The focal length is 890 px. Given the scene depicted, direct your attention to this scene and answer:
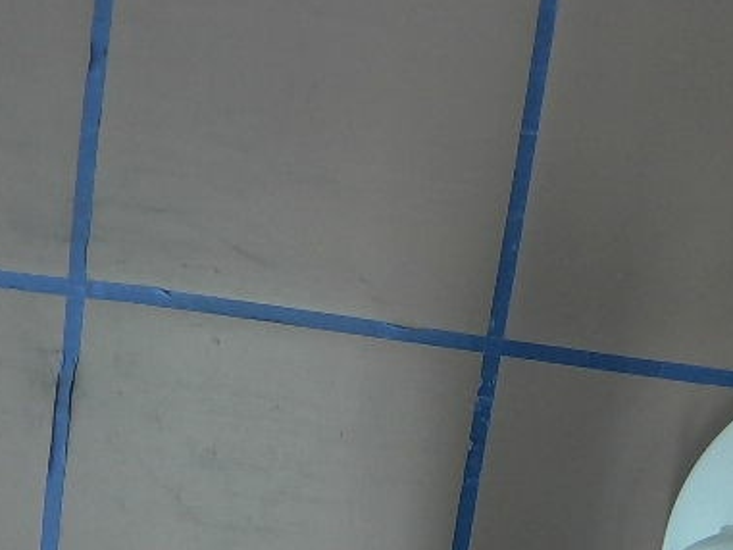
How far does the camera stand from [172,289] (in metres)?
0.51

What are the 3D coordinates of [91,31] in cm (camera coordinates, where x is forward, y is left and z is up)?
(50.3, 15.1, 13.3)

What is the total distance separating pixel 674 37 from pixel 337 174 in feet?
0.66

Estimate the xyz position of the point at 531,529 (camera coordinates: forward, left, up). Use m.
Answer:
(0.513, -0.097, -0.150)

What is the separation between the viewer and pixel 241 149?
1.654 ft

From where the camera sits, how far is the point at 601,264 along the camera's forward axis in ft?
1.65

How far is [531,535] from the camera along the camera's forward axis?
513mm

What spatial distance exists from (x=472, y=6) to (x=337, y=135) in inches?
3.99

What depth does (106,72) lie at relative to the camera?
0.50m

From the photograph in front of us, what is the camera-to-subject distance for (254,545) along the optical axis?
51.9 centimetres

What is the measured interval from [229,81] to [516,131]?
0.16 m

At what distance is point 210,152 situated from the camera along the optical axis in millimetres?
505

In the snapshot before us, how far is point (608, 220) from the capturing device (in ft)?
1.64

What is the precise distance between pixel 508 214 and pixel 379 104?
94 mm

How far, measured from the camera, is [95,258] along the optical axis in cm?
51.1

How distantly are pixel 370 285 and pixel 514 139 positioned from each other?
0.376ft

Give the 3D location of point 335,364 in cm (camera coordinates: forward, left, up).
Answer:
(51.0, 1.8, -5.2)

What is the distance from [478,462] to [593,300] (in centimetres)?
11.5
